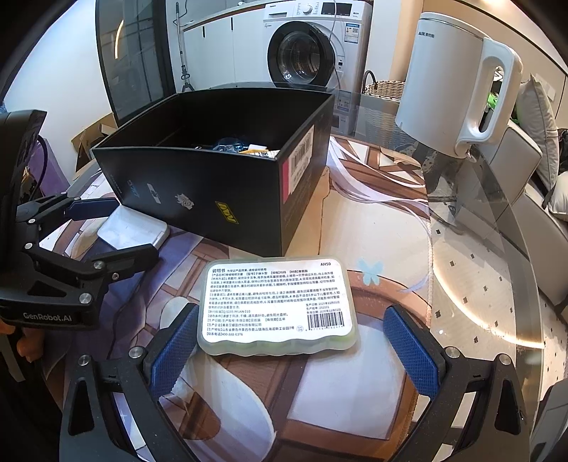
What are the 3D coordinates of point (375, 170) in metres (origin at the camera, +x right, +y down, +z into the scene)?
(0.087, -0.081, 0.212)

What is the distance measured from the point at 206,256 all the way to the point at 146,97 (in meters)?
2.565

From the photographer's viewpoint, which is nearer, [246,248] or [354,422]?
[354,422]

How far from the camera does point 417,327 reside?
3.25 inches

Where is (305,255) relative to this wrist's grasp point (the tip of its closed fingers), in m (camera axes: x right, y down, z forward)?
(0.007, -0.030, 0.019)

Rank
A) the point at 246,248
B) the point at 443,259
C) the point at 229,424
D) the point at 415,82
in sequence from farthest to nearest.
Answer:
1. the point at 443,259
2. the point at 415,82
3. the point at 246,248
4. the point at 229,424

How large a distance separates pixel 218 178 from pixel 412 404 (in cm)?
16.6

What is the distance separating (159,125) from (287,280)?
221 millimetres

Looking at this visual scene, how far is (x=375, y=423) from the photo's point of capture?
84 mm

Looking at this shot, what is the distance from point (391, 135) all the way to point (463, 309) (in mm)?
663

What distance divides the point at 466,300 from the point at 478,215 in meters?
0.423

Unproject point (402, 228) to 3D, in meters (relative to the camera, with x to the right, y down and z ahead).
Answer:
(0.090, -0.014, 0.165)

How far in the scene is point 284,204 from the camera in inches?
4.31

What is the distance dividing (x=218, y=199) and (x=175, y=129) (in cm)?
17.7

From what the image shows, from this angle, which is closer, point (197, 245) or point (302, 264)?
point (302, 264)

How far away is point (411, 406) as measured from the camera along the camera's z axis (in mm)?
87

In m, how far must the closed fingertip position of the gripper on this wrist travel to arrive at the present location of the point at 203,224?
0.082

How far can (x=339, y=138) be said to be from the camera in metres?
0.251

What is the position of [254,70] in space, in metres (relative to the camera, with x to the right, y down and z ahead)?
(-0.285, -1.268, 1.185)

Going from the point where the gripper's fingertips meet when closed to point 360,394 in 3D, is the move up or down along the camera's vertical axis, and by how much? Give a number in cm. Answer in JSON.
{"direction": "down", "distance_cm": 4.5}

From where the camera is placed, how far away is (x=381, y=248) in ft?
0.502

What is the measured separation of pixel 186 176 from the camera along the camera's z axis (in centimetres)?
10.7

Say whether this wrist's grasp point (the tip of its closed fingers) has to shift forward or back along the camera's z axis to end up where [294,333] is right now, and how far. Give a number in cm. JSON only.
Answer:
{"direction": "back", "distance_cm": 3.1}

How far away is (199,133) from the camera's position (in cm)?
21.8

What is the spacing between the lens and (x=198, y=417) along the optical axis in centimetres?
8.4

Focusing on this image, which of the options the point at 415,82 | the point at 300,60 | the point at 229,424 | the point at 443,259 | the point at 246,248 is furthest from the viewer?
the point at 300,60

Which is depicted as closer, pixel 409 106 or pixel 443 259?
pixel 409 106
